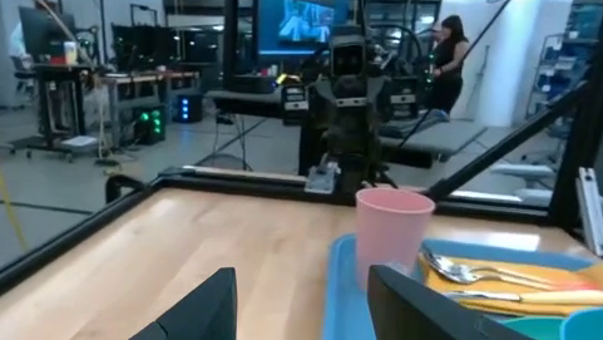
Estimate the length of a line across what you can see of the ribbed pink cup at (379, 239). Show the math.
True size: about 6.9 cm
Edge pixels: (356, 239), (423, 239)
Apparent size = 423 - 356 = 67 px
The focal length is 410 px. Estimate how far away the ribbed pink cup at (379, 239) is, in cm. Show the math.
Distance = focal length * true size / apparent size = 410 * 6.9 / 67 = 42.2 cm
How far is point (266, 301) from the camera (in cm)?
44.4
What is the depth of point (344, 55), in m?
0.561
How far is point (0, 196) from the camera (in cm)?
315.4
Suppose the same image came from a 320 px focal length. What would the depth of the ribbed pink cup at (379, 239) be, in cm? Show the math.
Distance = focal length * true size / apparent size = 320 * 6.9 / 67 = 33.0 cm
